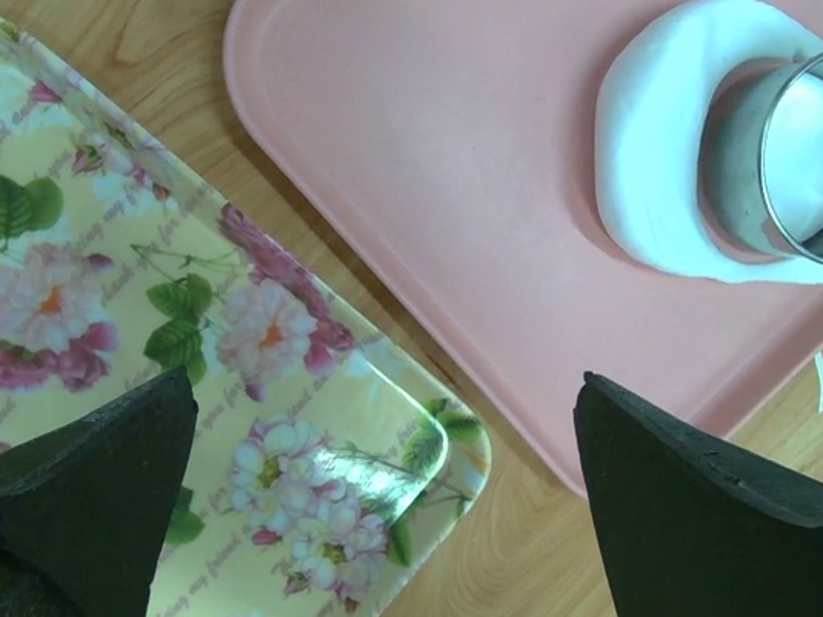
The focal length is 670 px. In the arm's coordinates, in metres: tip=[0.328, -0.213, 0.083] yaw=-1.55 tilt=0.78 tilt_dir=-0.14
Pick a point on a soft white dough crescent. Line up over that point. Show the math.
Soft white dough crescent: pixel (716, 33)
Where the gripper would land: (353, 339)
Error right in the image ≈ 0.117 m
Error up in the image ≈ 0.100 m
Image right, in the arm's axes = (cos(yaw), sin(yaw)) = (cos(-1.55), sin(-1.55)) = (0.021, -1.000)
Image up, in the arm's axes = (-sin(yaw), cos(yaw)) = (1.000, 0.021)
Move = error right × image right + error up × image up = 0.117 × (0.021, -1.000) + 0.100 × (1.000, 0.021) = (0.102, -0.115) m
Target = tip + move = (0.328, -0.213) + (0.102, -0.115) = (0.430, -0.328) m
Length of the move = √(0.102² + (-0.115)²) = 0.154 m
Lined up before moving (within 0.02 m)? 0.154 ≥ 0.02, so no
